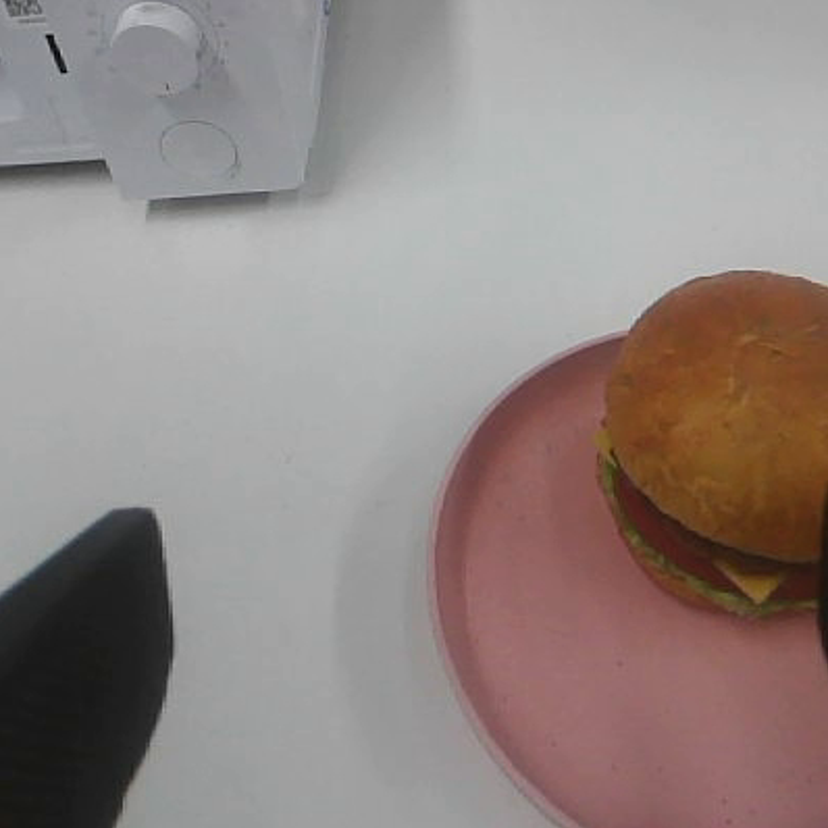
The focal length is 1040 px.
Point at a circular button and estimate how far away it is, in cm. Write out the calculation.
Pixel: (157, 40)
Endpoints: (109, 48), (200, 48)
Apparent size = 200 - 109 = 91 px
Actual size ≈ 3.8 cm
Distance from the camera = focal length × actual size / apparent size = 1040 × 3.8 / 91 = 43.4 cm
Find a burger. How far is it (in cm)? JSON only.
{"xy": [758, 387], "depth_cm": 31.2}
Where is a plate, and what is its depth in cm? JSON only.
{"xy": [637, 710], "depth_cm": 34.2}
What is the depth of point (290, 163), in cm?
50.9
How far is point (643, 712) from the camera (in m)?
0.34
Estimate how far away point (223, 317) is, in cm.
48.0
